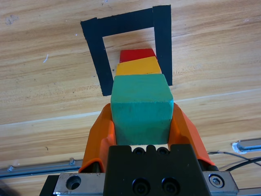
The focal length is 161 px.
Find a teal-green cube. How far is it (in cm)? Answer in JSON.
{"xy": [141, 110], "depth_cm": 10.7}
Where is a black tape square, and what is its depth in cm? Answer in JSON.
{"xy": [100, 49], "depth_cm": 20.0}
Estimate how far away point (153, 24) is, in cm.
18.5
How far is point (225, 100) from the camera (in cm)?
24.7
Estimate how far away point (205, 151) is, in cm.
8.9
